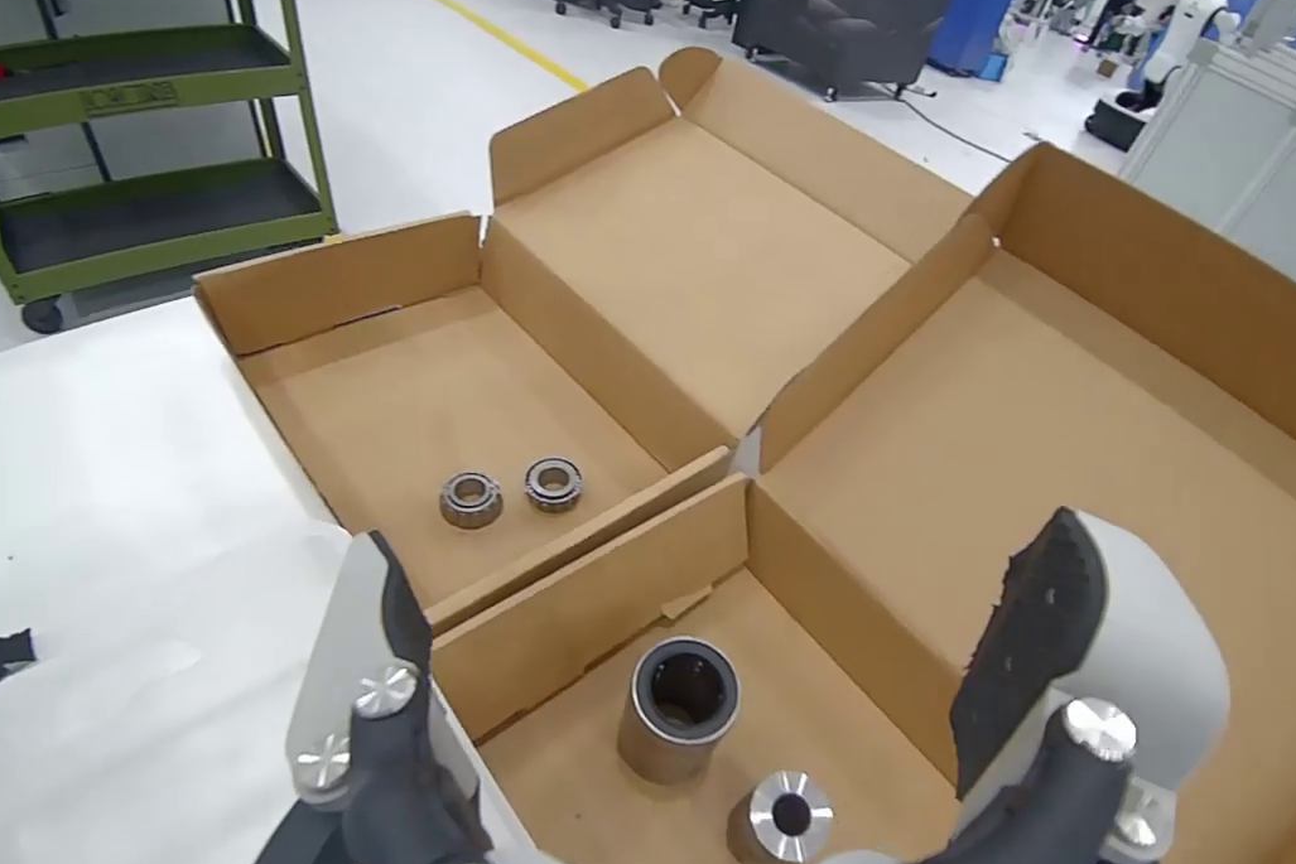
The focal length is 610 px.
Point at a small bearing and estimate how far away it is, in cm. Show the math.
Location: (468, 500)
Endpoints: (441, 500), (502, 500)
Apparent size = 502 − 441 = 61 px
Physical size ≈ 3.7 cm
Distance = focal length × physical size ÷ apparent size = 610 × 3.7 ÷ 61 = 37.0 cm
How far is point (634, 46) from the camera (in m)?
2.92
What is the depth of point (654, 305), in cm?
43.6
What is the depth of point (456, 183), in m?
1.74
